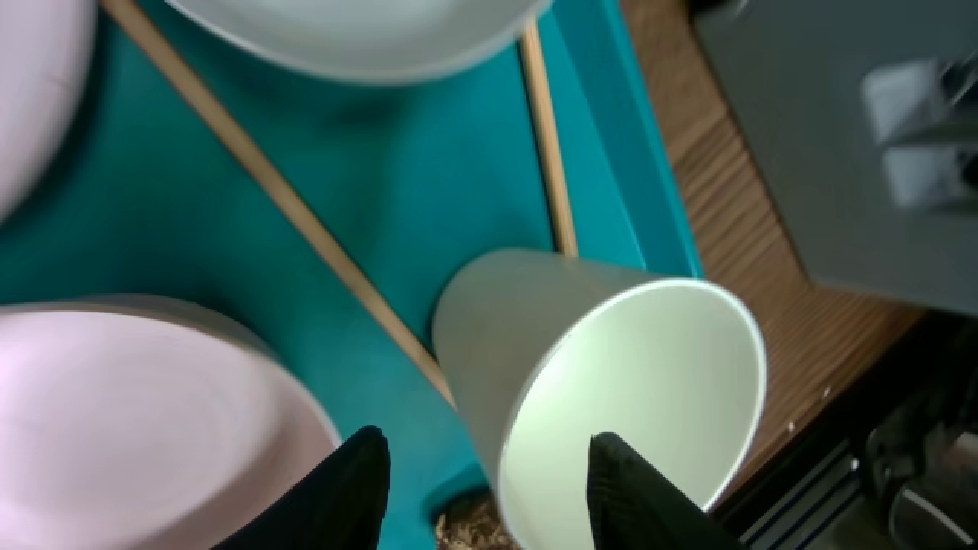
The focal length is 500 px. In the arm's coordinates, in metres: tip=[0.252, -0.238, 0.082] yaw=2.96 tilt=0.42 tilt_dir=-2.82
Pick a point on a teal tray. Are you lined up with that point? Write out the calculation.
Teal tray: pixel (147, 219)
Going straight down, the gripper lands at: (475, 435)
Offset right in the picture ~ -0.069 m
Offset up in the picture ~ 0.036 m
Picture right, in the arm's axes = (cos(yaw), sin(yaw)) = (cos(2.96), sin(2.96)) = (-0.984, 0.181)
Picture up, in the arm's axes = (-sin(yaw), cos(yaw)) = (-0.181, -0.984)
Move = offset right * picture right + offset up * picture up = -0.069 * (-0.984, 0.181) + 0.036 * (-0.181, -0.984) = (0.061, -0.048) m
Target = tip + move = (0.252, -0.238) + (0.061, -0.048) = (0.313, -0.286) m
Length of the move = sqrt(0.061**2 + (-0.048)**2) = 0.078 m
Lined up (within 0.02 m)? 0.078 >= 0.02, so no
